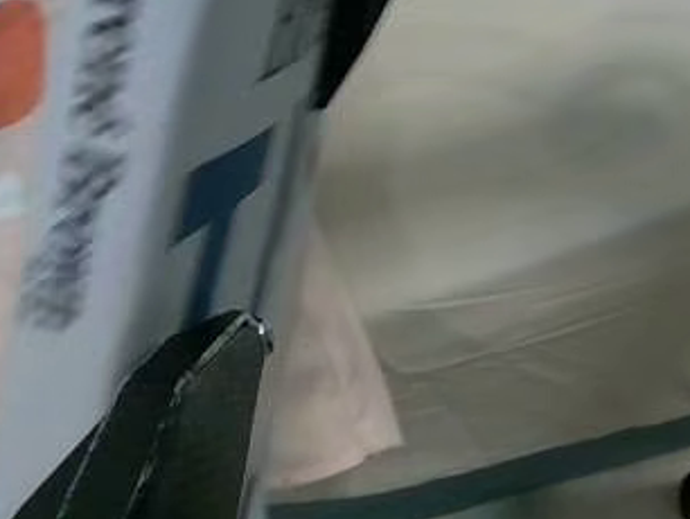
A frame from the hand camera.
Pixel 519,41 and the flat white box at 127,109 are 439mm apart.
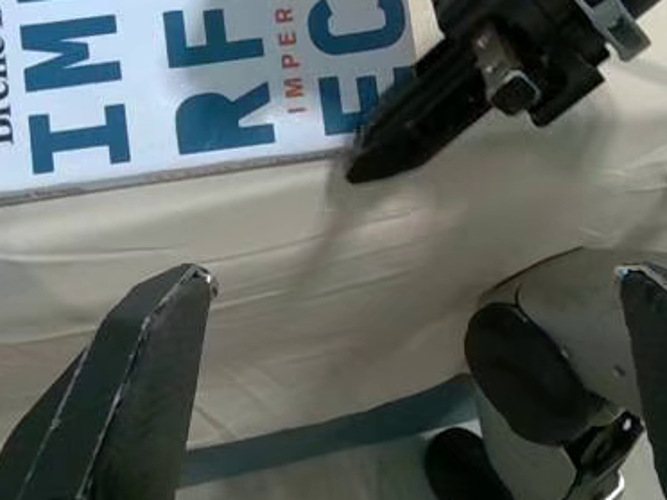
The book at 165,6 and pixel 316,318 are 162mm apart.
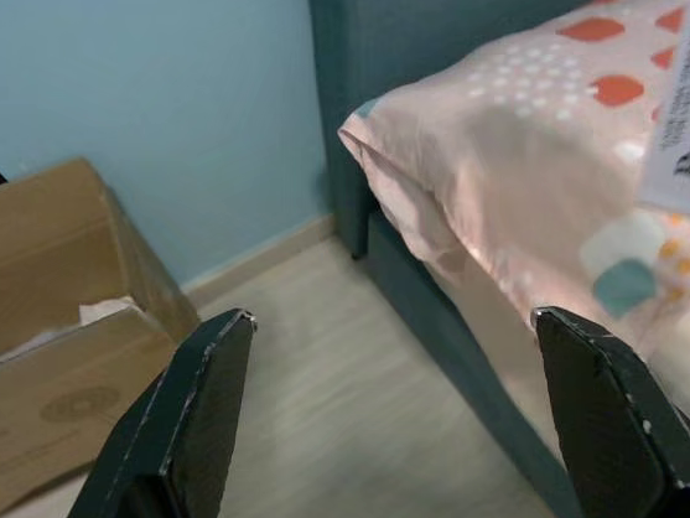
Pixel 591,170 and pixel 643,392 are 393mm apart.
